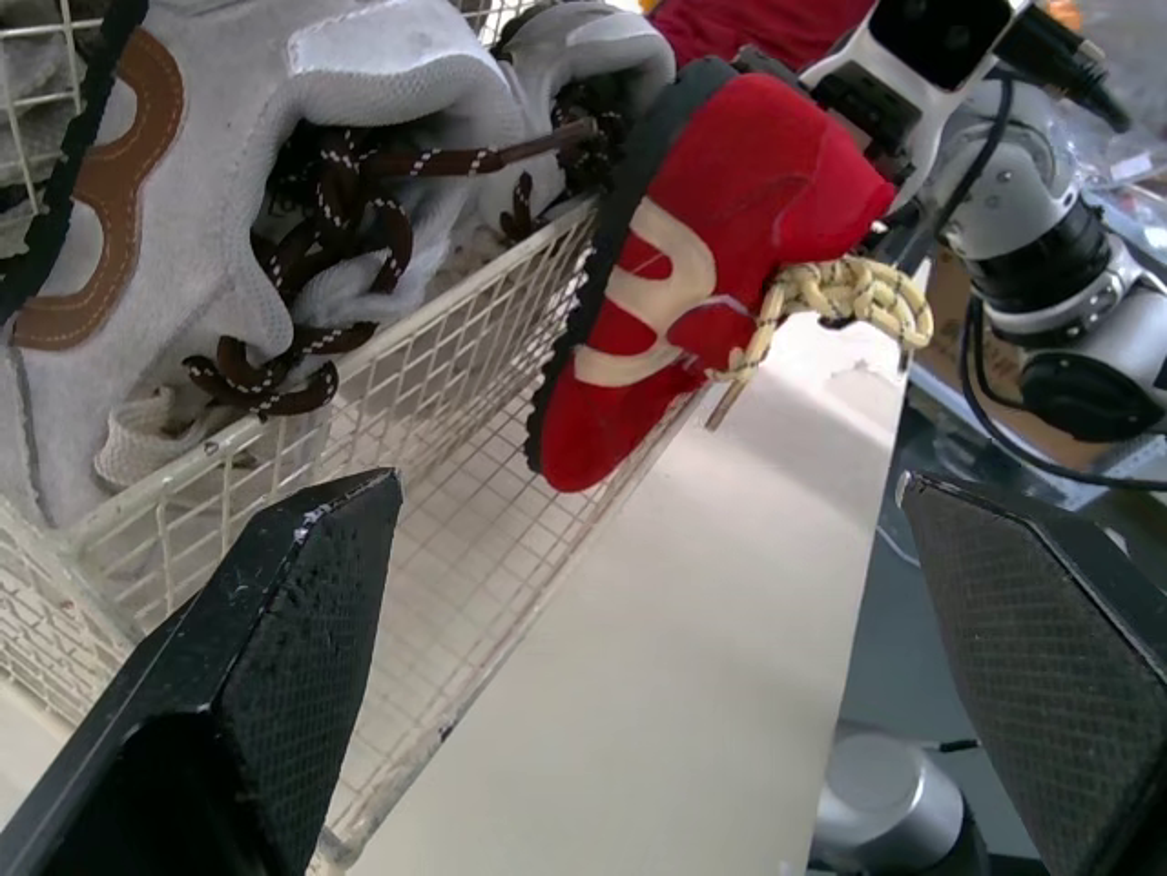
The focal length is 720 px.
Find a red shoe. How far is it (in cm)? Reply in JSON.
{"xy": [743, 183], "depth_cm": 18.8}
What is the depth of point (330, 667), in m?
0.07
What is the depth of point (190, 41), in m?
0.11
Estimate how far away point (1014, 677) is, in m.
0.07
